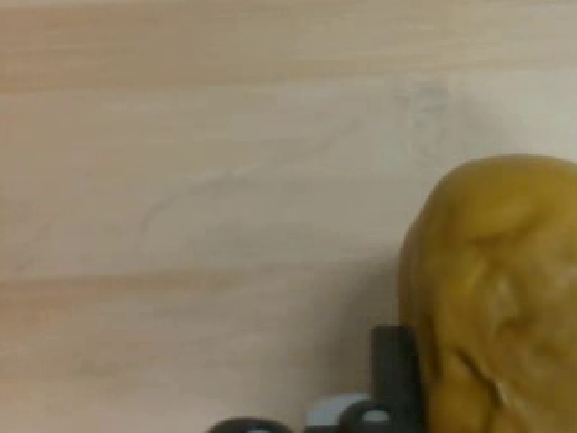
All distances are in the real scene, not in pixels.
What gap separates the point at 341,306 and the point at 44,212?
76mm

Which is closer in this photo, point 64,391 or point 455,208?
point 455,208

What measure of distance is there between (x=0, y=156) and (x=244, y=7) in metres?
0.072

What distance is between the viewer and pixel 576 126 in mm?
251

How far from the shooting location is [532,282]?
5.91 inches

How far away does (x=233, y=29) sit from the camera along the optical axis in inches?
10.36

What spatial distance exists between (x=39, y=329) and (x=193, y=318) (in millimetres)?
36

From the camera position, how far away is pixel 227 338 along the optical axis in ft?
0.800

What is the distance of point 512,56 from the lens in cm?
25.7

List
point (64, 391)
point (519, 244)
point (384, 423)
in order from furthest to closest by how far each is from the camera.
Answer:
point (64, 391) → point (519, 244) → point (384, 423)

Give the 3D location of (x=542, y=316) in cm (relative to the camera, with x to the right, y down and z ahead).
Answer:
(3.8, 1.5, 14.8)

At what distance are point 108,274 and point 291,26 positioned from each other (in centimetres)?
7.8

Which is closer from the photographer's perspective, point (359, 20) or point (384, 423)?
point (384, 423)

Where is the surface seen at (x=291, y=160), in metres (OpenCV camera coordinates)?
(0.001, -0.014, 0.254)

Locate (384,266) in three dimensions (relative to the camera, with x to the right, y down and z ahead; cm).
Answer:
(2.3, 1.2, 24.5)

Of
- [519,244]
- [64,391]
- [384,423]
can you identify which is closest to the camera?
[384,423]

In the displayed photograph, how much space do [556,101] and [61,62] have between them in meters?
0.126

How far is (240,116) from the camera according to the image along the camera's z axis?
25.7cm

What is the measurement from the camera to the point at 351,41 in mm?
261

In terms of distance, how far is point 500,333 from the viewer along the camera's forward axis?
0.150 metres

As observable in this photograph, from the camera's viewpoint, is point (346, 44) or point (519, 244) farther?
point (346, 44)

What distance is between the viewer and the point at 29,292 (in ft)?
0.819

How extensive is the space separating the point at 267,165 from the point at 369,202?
27mm
